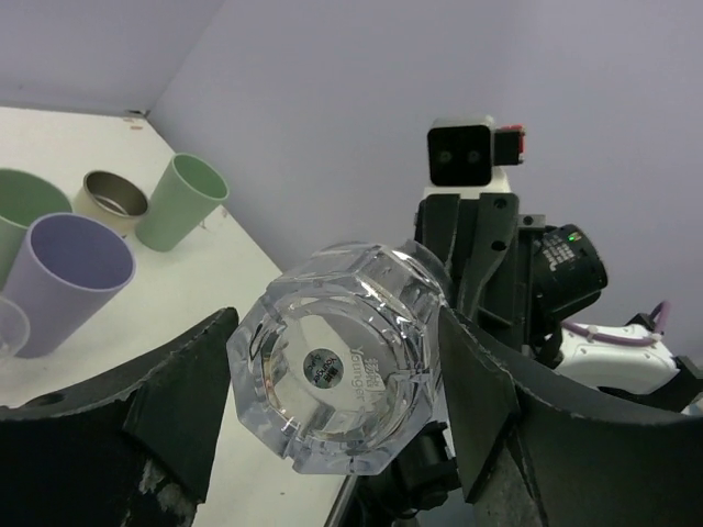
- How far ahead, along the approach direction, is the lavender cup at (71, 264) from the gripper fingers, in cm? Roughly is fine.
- 19 cm
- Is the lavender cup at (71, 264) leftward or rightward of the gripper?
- left
